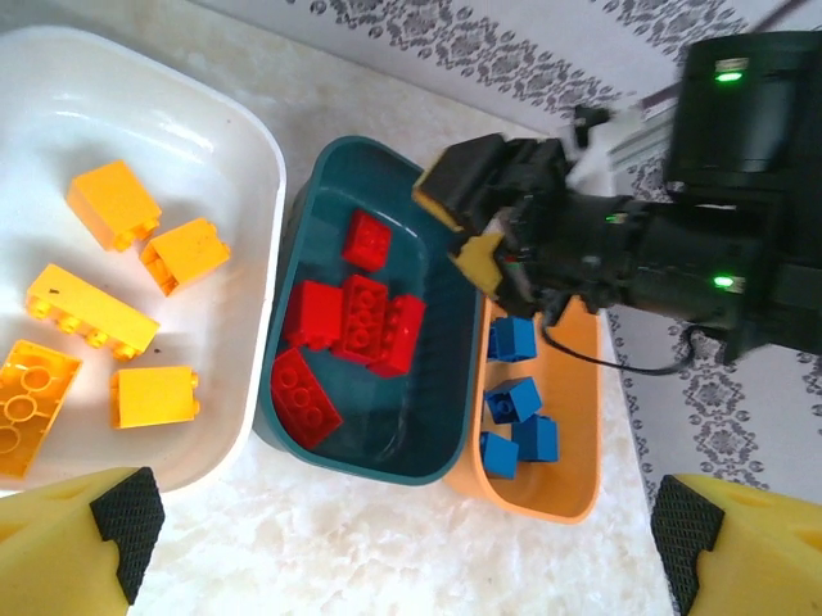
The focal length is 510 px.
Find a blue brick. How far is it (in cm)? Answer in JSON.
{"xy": [515, 401], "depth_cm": 46.2}
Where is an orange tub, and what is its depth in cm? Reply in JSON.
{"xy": [555, 493], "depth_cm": 47.1}
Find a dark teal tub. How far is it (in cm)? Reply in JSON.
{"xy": [401, 435], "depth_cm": 41.3}
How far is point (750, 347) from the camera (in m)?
0.218
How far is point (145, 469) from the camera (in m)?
0.091
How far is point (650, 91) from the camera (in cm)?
61.6
